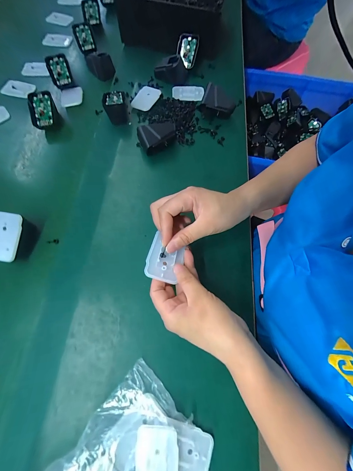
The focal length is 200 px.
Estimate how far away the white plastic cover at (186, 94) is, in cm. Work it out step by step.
Edge pixels: (172, 93), (204, 94)
True size ≈ 7.2 cm
Apparent size = √((204 − 172)² + (94 − 93)²) = 32 px
Distance from the camera = focal length × true size / apparent size = 200 × 7.2 / 32 = 45.0 cm
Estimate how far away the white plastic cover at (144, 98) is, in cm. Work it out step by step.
Edge pixels: (153, 87), (137, 110)
True size ≈ 5.9 cm
Apparent size = √((153 − 137)² + (110 − 87)²) = 28 px
Distance from the camera = focal length × true size / apparent size = 200 × 5.9 / 28 = 42.1 cm
